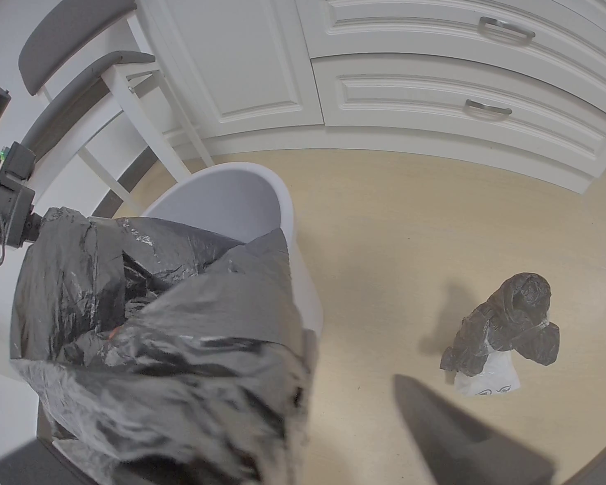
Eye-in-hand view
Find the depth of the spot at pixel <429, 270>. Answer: 34 cm
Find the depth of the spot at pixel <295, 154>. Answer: 66 cm
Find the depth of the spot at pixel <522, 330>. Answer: 14 cm
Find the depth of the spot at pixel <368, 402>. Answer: 25 cm
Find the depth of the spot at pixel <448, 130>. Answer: 42 cm
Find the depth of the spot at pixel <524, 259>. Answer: 29 cm
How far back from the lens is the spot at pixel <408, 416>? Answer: 22 cm
